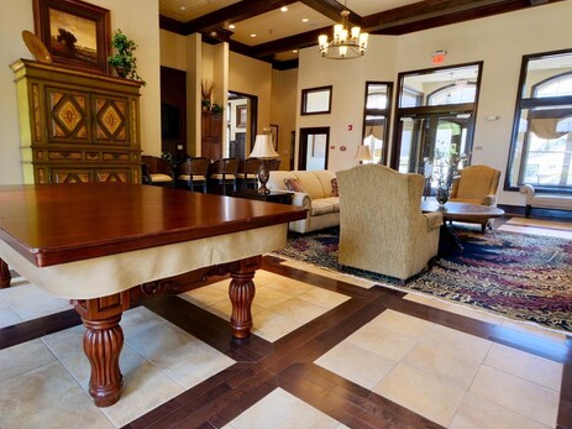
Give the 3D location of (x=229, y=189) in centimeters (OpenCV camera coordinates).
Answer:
(-118, -50, 711)

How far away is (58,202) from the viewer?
2.00 m

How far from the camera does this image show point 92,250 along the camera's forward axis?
111cm

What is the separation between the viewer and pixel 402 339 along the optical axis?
2.28 meters

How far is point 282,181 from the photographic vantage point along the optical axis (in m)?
5.17

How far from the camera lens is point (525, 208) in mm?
8158

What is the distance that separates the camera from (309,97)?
10.3 meters

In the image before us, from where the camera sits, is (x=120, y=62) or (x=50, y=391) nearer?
(x=50, y=391)

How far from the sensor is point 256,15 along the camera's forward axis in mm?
7772

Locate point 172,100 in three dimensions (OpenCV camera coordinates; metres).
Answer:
(-2.75, -2.72, 8.32)

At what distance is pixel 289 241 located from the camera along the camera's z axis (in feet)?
15.4

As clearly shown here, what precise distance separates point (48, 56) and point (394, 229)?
4641 millimetres

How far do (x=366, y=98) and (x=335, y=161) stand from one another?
173 centimetres

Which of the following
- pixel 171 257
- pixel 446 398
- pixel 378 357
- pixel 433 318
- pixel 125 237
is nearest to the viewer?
pixel 125 237

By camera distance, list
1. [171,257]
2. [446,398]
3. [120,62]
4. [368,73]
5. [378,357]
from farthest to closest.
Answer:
1. [368,73]
2. [120,62]
3. [378,357]
4. [446,398]
5. [171,257]

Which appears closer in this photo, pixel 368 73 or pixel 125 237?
pixel 125 237

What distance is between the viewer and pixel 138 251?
1302 mm

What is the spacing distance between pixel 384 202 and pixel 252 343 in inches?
68.7

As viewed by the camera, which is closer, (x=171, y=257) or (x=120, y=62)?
(x=171, y=257)

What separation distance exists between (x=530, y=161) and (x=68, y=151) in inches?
358

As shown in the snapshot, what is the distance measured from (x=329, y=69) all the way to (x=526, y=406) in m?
9.32

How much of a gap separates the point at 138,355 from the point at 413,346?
1610 millimetres

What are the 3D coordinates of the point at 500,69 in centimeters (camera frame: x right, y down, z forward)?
(449, -305, 825)
